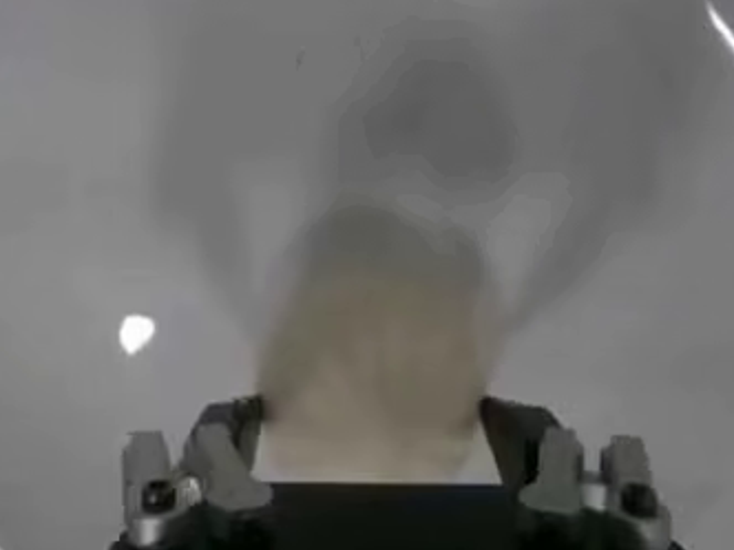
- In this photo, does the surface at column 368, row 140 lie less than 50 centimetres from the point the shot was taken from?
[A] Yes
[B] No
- A
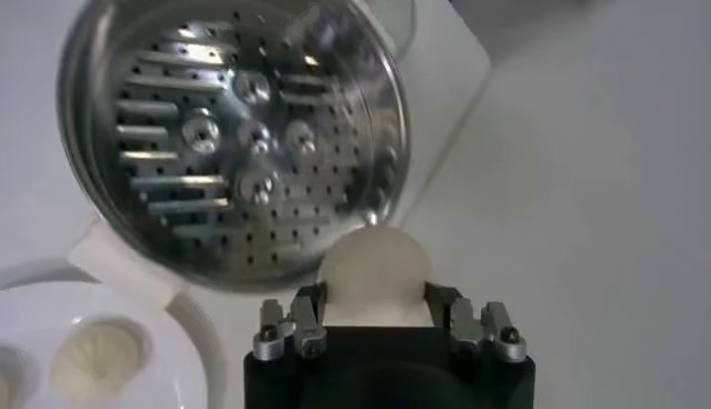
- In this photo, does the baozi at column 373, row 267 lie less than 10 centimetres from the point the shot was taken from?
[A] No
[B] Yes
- A
